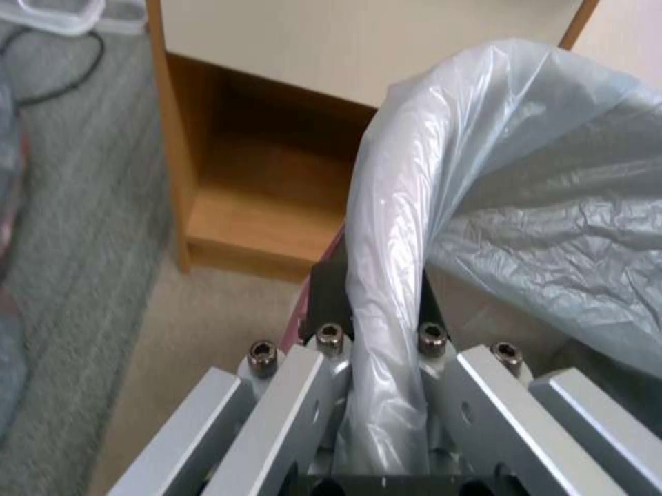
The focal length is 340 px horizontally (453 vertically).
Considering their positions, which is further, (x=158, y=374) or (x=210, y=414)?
(x=158, y=374)

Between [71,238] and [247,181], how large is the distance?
26.9 cm

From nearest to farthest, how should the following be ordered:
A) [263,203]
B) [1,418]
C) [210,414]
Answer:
[210,414], [1,418], [263,203]

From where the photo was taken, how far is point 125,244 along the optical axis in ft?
1.706

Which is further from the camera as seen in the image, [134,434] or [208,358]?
[208,358]

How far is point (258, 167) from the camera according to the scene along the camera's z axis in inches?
22.20

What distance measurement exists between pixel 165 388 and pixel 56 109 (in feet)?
1.576

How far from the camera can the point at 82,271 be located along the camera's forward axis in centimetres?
48.2

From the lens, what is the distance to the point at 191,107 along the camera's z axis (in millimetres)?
419

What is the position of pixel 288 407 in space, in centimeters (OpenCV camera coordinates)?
(-1.0, 2.6, 7.4)

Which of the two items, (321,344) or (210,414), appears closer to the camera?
(210,414)

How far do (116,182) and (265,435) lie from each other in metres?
0.630

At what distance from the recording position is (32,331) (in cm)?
42.5

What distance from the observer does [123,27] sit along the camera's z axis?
0.792m

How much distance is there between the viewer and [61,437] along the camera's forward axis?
381mm

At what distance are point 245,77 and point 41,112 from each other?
0.371 metres

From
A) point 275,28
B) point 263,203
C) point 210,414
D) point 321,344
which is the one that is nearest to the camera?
point 210,414

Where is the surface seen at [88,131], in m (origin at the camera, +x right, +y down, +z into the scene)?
(-0.452, -0.163, 0.616)

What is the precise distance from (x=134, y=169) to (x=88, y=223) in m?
0.113

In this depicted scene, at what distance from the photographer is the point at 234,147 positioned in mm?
574

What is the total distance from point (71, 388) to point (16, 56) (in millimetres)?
576

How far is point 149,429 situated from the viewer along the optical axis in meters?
0.411

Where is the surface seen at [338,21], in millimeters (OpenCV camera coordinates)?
(6, -150, 297)
